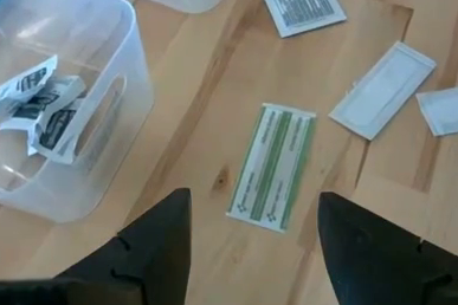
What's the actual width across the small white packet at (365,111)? Maybe 3.5 centimeters.
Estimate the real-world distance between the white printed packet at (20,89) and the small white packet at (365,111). About 25.2 centimeters apart.
